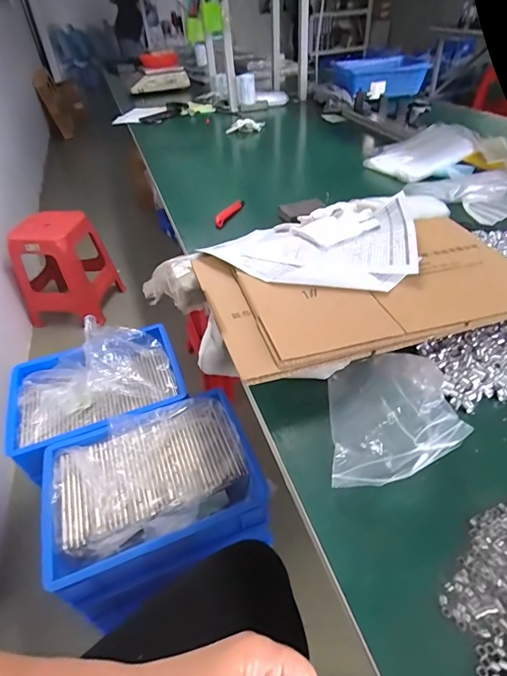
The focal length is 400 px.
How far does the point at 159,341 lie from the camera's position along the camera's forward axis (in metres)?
1.120

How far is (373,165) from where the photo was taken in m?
1.049

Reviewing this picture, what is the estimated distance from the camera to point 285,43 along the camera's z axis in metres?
1.987

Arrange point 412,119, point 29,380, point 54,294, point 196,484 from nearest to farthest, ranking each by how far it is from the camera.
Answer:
point 196,484 → point 29,380 → point 412,119 → point 54,294

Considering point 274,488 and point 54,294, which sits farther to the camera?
point 54,294

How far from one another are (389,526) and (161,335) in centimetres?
86.0

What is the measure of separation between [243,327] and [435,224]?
16.62 inches

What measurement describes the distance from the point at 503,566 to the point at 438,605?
0.218 ft

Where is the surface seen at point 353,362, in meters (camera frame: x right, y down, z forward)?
(0.129, 0.032, 0.515)

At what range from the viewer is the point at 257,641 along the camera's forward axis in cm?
26.8

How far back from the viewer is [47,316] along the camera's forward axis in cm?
192.9

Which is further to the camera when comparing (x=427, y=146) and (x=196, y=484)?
(x=427, y=146)

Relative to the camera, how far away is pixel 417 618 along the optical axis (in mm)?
319

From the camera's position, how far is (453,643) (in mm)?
304

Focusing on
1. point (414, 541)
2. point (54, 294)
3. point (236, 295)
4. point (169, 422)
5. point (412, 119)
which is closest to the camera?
point (414, 541)

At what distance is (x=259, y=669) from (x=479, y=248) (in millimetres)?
643

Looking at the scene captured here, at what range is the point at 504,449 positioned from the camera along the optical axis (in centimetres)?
43.2

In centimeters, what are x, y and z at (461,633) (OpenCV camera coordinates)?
(16.1, 22.8, 30.7)

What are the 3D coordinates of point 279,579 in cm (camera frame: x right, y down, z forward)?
(3.7, 34.3, 56.5)

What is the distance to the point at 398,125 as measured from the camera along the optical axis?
4.146 ft

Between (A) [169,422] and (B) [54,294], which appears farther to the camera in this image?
(B) [54,294]

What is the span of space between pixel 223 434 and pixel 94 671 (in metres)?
0.577

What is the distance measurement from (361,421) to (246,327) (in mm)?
184
